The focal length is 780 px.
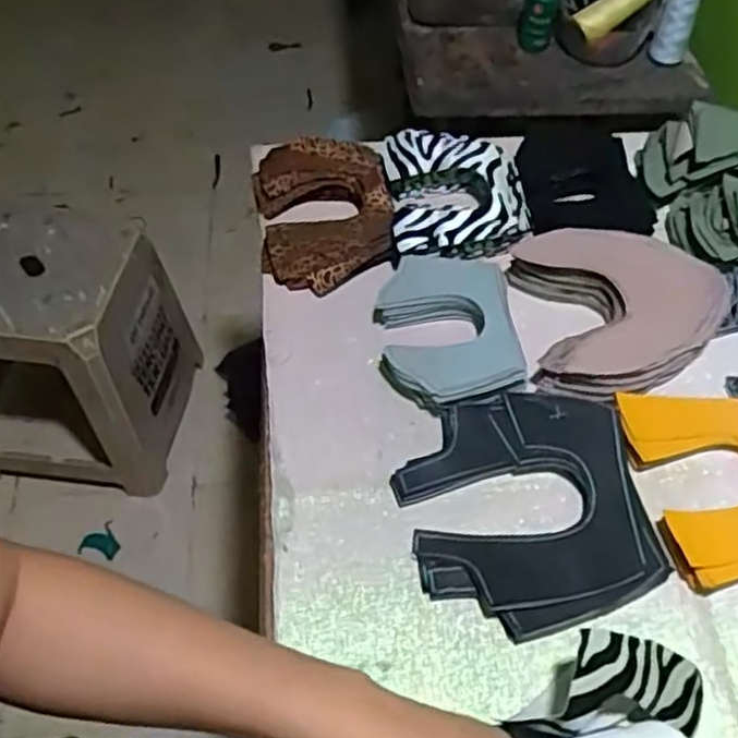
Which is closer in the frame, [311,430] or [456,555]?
[456,555]

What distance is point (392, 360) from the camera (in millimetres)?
668

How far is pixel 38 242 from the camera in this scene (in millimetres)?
1246

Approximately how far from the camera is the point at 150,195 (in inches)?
72.85

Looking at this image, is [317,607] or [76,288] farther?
[76,288]

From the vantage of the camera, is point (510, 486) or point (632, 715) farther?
point (510, 486)

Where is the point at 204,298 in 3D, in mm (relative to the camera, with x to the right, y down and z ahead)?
(-349, -151, 1681)

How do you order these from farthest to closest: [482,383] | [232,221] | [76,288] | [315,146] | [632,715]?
1. [232,221]
2. [76,288]
3. [315,146]
4. [482,383]
5. [632,715]

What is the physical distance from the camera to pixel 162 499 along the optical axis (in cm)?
142.8

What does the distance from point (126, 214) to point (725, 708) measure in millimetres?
1650

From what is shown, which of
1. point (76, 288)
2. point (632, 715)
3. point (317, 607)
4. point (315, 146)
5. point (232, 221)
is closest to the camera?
point (632, 715)

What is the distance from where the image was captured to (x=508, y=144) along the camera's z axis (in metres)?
0.83

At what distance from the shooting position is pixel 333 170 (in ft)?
2.66

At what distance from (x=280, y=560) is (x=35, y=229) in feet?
2.89

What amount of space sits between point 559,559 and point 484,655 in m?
0.09

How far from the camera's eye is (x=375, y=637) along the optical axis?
566 mm

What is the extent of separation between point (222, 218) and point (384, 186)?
1.08 m

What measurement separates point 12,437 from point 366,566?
1007 millimetres

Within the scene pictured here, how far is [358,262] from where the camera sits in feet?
2.48

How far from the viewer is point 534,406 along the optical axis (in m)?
0.66

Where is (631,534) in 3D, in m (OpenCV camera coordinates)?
(0.197, 0.124, 0.579)

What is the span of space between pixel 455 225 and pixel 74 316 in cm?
65.8

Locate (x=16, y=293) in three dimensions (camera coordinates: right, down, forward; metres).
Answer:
(-0.533, -0.115, 1.214)
